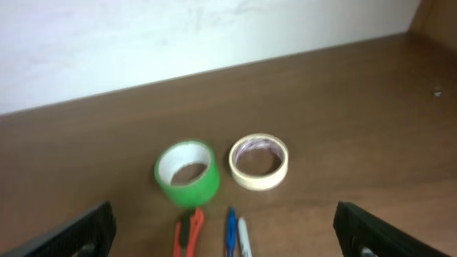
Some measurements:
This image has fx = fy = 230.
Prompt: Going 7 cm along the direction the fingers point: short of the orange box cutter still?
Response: Yep

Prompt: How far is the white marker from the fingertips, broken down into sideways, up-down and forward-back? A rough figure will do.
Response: Right by 2 cm; down by 18 cm; forward by 13 cm

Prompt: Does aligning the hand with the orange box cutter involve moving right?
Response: Nope

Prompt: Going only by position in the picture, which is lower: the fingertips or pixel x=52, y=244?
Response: Pixel x=52, y=244

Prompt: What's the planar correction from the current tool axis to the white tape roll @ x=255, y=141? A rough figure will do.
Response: Right by 5 cm; down by 11 cm

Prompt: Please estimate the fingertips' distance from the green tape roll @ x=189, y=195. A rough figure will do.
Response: 24 cm

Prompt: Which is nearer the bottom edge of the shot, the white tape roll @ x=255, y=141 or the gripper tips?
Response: The gripper tips

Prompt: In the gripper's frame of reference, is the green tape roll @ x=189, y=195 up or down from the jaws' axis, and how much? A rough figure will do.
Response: Down by 15 cm

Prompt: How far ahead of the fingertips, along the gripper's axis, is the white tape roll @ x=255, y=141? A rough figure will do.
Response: 28 cm

